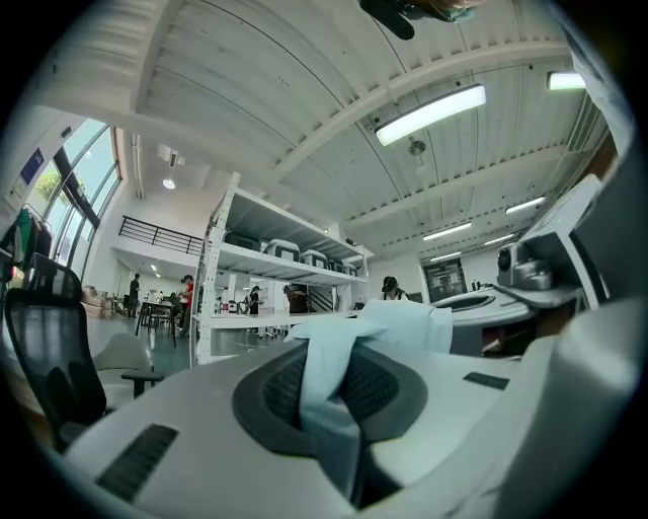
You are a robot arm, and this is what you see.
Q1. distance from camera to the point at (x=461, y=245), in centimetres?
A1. approximately 485.5 centimetres

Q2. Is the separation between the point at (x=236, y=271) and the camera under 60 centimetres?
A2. no

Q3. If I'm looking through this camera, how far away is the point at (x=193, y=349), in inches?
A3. approximately 34.6 inches

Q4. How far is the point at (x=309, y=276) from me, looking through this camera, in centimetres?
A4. approximately 161.4 centimetres

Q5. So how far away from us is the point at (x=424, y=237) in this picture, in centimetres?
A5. approximately 344.6 centimetres

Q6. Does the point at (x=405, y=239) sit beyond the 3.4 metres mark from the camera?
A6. yes

